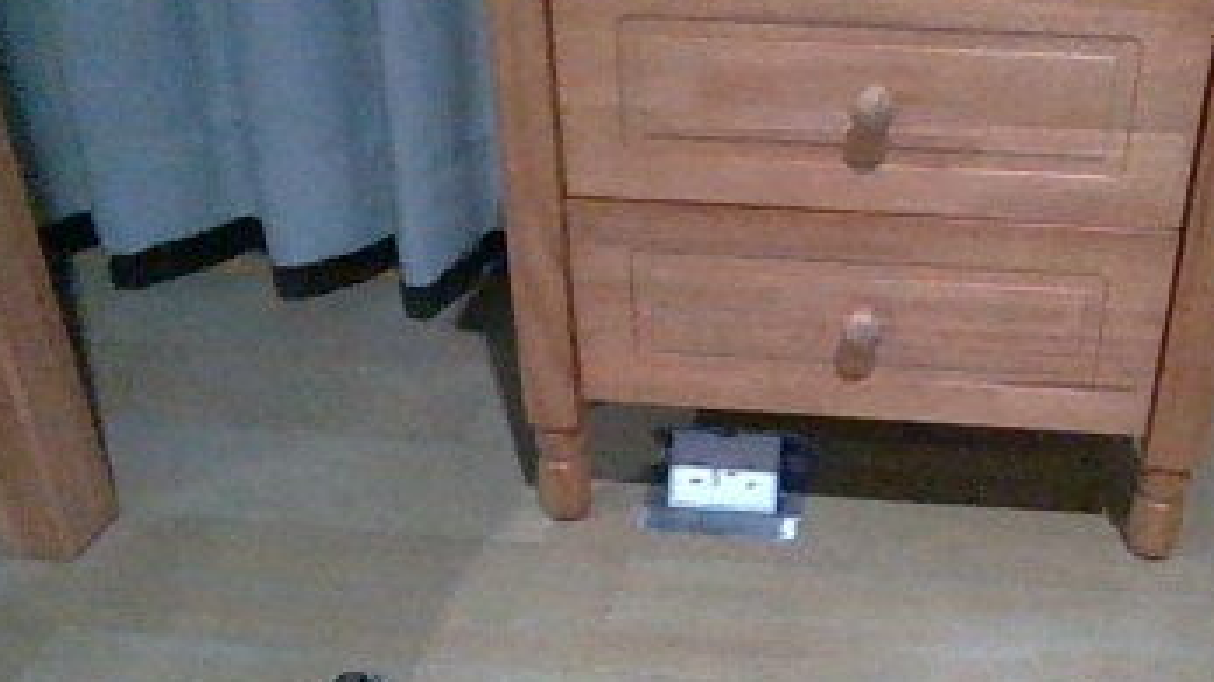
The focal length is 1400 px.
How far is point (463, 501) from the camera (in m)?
1.022
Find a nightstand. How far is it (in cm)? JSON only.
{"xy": [893, 29], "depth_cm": 78.2}
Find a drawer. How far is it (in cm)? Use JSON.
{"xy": [844, 89], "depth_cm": 80.1}
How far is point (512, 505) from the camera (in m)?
1.018
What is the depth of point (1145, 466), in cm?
90.7
